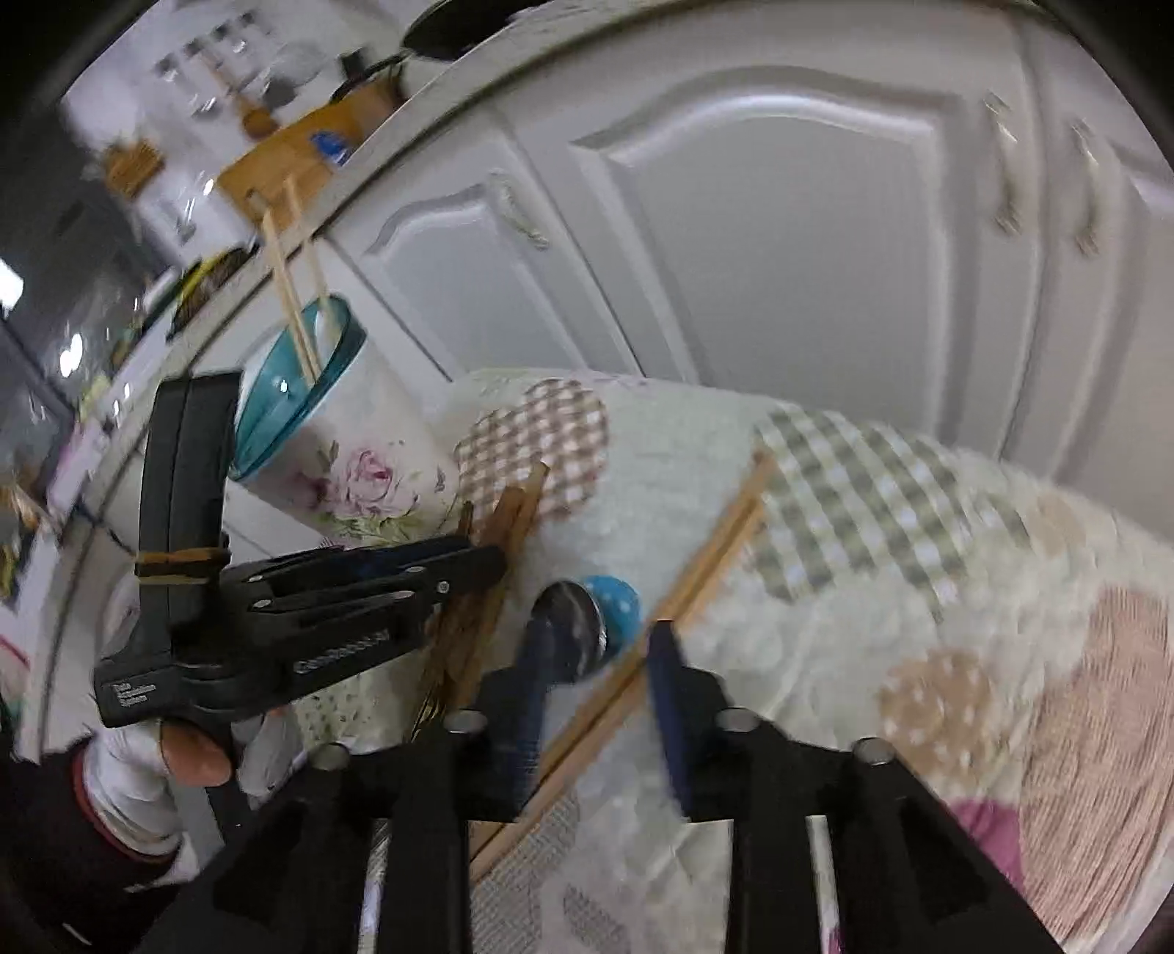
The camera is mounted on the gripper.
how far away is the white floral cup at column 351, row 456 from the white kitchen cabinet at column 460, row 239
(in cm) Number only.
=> 41.7
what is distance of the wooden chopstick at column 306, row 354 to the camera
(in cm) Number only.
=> 23.9
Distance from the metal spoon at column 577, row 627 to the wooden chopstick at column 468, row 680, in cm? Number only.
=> 6.5
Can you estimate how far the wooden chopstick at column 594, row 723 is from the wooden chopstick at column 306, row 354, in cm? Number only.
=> 27.6
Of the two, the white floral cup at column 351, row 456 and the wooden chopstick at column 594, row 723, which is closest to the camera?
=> wooden chopstick
